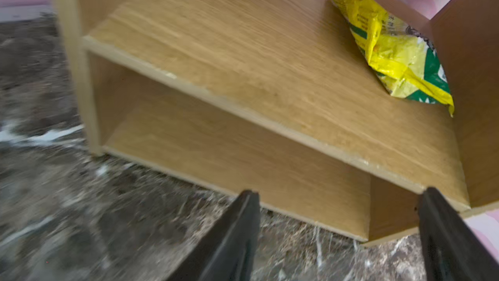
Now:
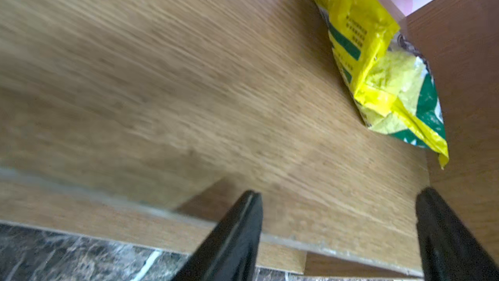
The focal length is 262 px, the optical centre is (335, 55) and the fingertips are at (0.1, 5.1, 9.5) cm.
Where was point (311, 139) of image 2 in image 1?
[347, 98]
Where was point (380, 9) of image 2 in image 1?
[375, 4]
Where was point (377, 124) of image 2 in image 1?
[396, 90]
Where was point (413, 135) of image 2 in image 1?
[425, 94]
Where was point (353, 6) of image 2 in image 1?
[359, 7]
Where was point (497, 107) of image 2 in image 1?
out of view
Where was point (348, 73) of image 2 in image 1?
[363, 50]
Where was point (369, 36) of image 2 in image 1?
[370, 21]
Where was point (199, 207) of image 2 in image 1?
[282, 120]
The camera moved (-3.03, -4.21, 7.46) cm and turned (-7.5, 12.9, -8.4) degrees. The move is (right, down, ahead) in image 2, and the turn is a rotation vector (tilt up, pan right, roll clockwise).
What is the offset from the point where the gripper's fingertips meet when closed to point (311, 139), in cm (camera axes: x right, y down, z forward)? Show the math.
Match in image 1: (347, 98)
Lens distortion: small
Corrected for the turn = (347, 98) rotated by (7.5, -12.9, 8.4) degrees = (284, 61)
Disparity in y = 61 - 139 = -78 px
Pixels from centre = 61 - 55 = 6 px
Depth = (focal length × move down - pixels from centre × move ahead) / disparity = (262 × (-4.21) - 6 × 7.46) / (-78) = (-1103.02 - 44.76) / (-78) = -1147.78 / (-78) = 14.7 cm
Right of the camera ≈ -1.3 cm
Down from the camera ≈ 4.4 cm
Offset = (right, down, depth) - fingertips = (-1.3, 4.4, 14.7) - (0.1, 5.1, 9.5) = (-1.4, -0.7, 5.2) cm
Between the fingers? no
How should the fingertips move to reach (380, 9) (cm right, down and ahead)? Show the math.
Match in image 1: (375, 4)
Lens distortion: small
Corrected for the turn = (375, 4) rotated by (7.5, -12.9, 8.4) degrees = (326, -30)
Disparity in x = 326 - 380 = -54 px
Pixels from centre = 326 - 335 = -9 px
Depth = (focal length × move right - pixels from centre × move ahead) / disparity = (262 × (-3.03) - (-9) × 7.46) / (-54) = (-793.86 - (-67.14)) / (-54) = -726.72 / (-54) = 13.5 cm
Right of the camera ≈ 2.3 cm
Down from the camera ≈ -2.2 cm
Offset = (right, down, depth) - fingertips = (2.3, -2.2, 13.5) - (0.1, 5.1, 9.5) = (2.2, -7.3, 4.0) cm
Between the fingers? no
